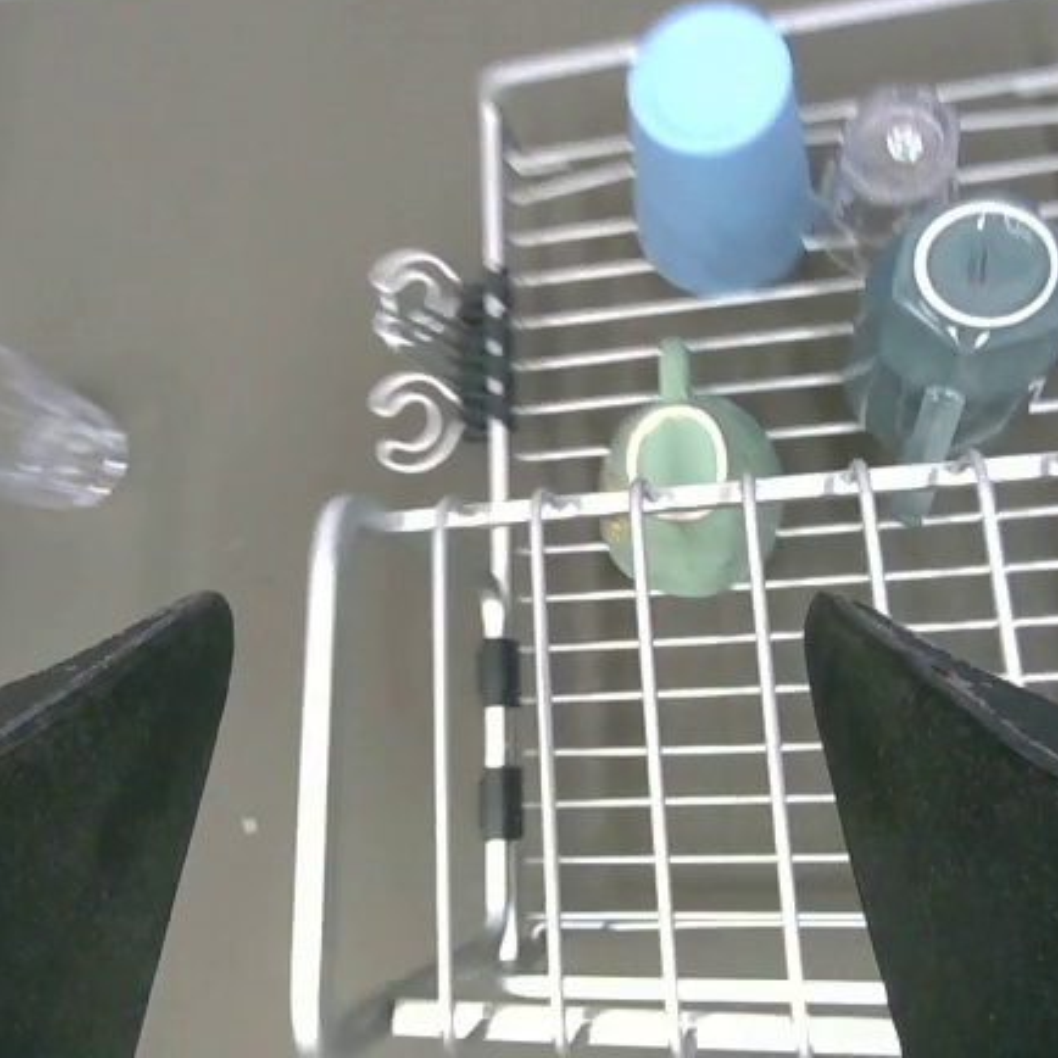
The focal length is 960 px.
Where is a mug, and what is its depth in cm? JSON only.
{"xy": [722, 181], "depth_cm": 36.9}
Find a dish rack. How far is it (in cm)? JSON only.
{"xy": [608, 912], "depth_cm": 45.0}
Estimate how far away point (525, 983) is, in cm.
37.7
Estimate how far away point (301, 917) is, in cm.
24.2
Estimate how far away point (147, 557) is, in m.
0.558
